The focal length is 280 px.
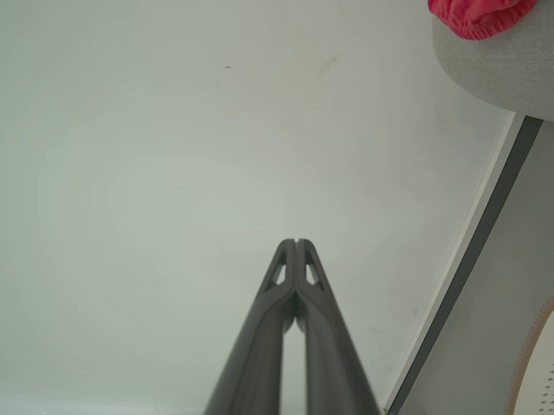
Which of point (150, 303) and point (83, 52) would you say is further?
point (150, 303)

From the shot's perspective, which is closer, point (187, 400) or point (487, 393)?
point (487, 393)

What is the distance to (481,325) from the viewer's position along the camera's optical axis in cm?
59.1

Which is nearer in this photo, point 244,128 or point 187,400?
point 244,128

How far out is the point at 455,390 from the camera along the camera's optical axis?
2.102 feet

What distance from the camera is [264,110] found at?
51.1 cm

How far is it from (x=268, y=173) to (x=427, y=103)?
12.39 inches

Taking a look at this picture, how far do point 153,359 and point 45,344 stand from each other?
292 millimetres

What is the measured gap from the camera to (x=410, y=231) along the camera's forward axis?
1.944 ft

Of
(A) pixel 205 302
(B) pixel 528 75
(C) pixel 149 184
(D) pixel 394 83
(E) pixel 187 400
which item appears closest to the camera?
(B) pixel 528 75

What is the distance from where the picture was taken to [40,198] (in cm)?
59.6

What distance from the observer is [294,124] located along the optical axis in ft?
1.699

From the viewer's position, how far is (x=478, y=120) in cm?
49.9

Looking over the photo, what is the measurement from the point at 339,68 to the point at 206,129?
0.834 feet

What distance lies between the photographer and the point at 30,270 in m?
0.667

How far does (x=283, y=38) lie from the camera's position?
1.534ft

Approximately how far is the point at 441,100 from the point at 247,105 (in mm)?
343

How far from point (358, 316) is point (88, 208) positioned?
0.663 meters

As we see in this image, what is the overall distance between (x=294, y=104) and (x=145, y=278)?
0.513 metres

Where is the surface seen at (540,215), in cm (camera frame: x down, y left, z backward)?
(1.2, -49.9, -48.4)

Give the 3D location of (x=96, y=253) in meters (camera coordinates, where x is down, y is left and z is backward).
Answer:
(0.105, 0.402, -0.646)

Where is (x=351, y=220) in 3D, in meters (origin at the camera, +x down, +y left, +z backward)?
(0.028, -0.156, -0.587)

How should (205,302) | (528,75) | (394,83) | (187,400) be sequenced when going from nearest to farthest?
1. (528,75)
2. (394,83)
3. (205,302)
4. (187,400)
